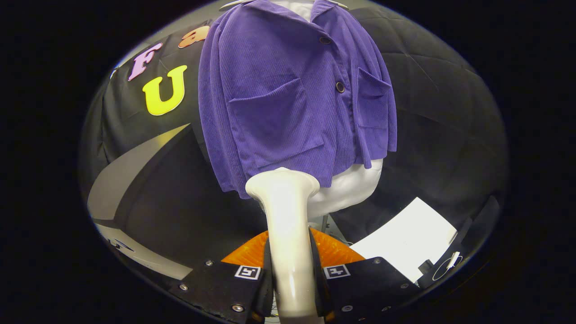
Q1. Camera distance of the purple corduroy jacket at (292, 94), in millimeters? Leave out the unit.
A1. 223

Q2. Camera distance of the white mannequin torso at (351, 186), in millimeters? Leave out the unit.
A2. 352

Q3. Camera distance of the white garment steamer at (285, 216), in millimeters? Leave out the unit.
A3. 121

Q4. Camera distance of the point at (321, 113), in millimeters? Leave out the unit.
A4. 240

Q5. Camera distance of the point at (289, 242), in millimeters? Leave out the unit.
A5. 100

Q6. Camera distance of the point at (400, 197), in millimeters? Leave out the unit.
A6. 687

